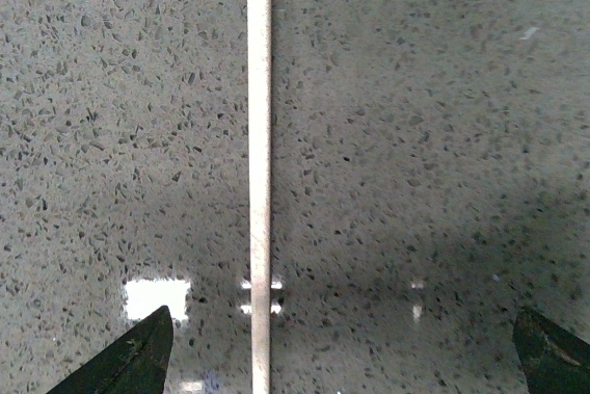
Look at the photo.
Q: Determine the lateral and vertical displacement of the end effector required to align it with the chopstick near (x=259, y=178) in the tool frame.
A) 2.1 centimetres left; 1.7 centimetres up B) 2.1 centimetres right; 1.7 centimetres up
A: A
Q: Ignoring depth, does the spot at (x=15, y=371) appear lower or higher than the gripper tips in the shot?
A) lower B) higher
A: A
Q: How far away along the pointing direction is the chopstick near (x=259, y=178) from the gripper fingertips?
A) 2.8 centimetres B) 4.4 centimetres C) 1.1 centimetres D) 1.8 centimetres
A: B
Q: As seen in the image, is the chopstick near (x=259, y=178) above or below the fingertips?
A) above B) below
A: A
